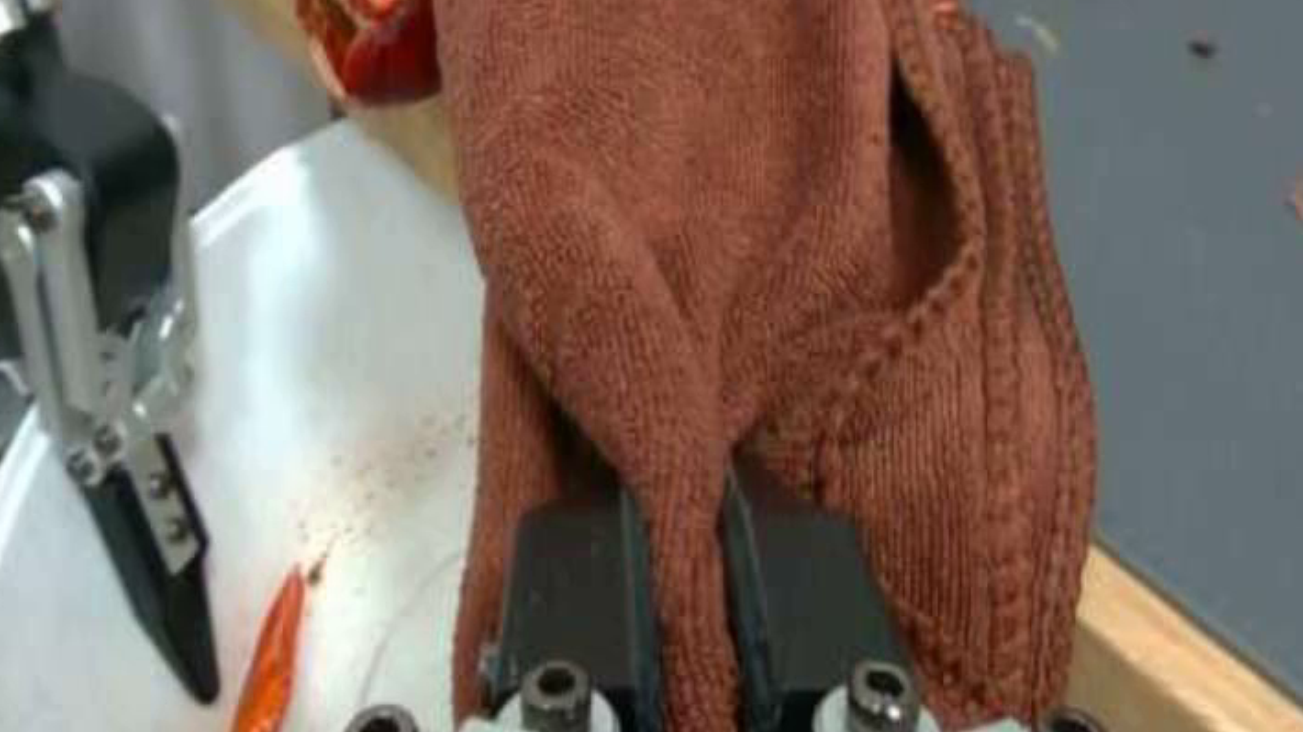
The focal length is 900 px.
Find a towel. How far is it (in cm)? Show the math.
Location: (738, 144)
Edges: (481, 438), (1093, 406)
Span in pixels = √((1093 − 481)² + (438 − 406)²) = 613 px
Actual span ≈ 10.0 cm
Distance from the camera = focal length × actual span / span in pixels = 900 × 10.0 / 613 = 14.7 cm
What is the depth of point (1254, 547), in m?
0.144
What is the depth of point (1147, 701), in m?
0.134
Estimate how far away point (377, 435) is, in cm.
28.0
